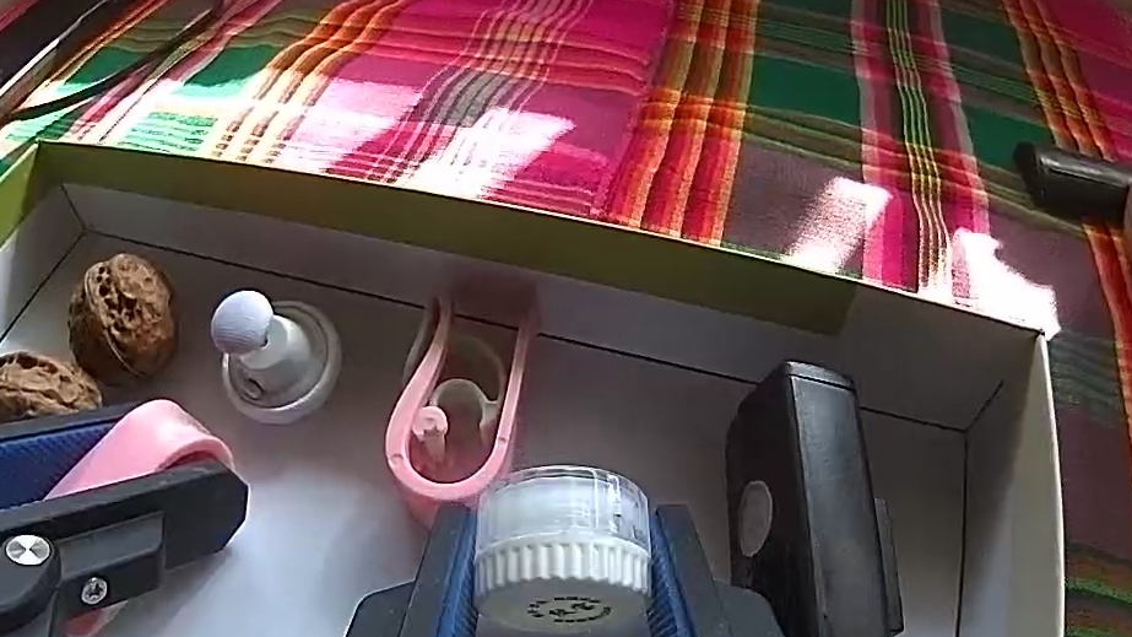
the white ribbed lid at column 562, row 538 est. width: 2.5 centimeters.
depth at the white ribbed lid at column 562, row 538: 10.3 centimeters.
